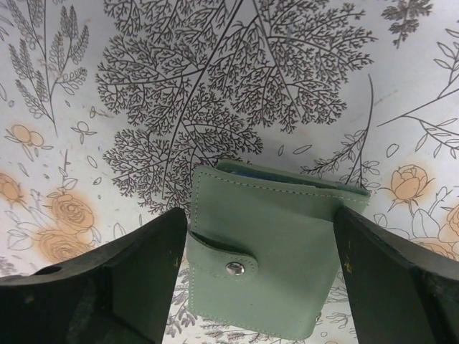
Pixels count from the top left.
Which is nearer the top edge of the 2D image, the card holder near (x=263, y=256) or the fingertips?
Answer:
the fingertips
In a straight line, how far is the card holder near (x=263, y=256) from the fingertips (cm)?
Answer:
2.5 centimetres
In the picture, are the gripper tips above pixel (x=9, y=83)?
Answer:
no
